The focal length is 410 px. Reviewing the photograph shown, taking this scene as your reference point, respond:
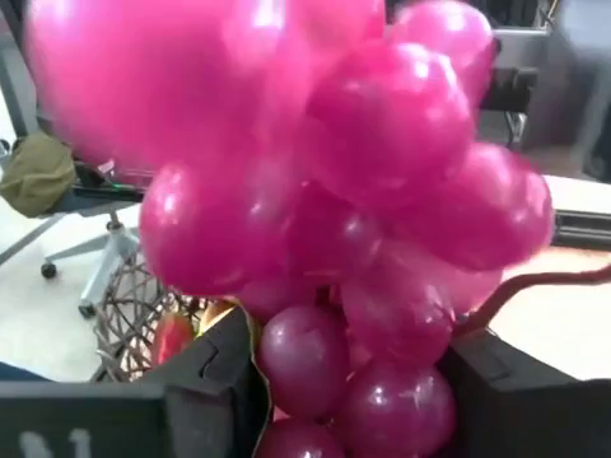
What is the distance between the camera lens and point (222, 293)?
0.07 meters

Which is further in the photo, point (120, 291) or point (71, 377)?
point (71, 377)

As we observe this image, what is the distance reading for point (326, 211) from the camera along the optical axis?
68mm

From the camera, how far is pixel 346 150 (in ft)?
0.21

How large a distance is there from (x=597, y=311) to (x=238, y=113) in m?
0.55

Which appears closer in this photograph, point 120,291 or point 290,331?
point 290,331

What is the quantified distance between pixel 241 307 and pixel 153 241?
0.03m

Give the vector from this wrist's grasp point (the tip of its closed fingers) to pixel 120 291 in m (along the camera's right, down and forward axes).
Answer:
(-0.167, 0.034, 0.244)

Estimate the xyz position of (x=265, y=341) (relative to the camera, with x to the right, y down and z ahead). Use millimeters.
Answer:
(-8, 21, 77)

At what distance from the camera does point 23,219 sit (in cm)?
232.6

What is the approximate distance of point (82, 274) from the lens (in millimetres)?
1889

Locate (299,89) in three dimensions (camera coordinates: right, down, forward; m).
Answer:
(-0.001, -0.021, 0.063)

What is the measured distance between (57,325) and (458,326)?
189.5 centimetres

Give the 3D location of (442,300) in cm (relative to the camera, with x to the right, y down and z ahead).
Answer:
(2.4, 1.3, 7.3)

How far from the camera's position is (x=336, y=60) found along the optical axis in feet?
0.21

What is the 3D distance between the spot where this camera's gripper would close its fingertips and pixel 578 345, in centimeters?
43.8

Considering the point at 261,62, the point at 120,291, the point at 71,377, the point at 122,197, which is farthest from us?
the point at 71,377

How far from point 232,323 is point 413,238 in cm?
3.8

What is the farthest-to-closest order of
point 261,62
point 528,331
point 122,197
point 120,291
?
point 122,197 → point 528,331 → point 120,291 → point 261,62

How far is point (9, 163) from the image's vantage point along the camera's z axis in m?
1.43

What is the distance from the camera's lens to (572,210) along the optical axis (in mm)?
637

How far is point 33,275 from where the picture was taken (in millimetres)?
1889

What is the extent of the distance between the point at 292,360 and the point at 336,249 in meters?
0.02

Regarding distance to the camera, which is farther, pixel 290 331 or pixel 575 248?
pixel 575 248

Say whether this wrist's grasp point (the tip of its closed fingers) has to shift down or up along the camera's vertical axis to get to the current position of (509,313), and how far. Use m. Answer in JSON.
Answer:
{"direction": "down", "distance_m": 0.075}

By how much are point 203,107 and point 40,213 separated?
160.9 cm

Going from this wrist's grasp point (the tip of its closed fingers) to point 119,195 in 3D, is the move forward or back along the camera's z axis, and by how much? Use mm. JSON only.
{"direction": "forward", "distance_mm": 597}
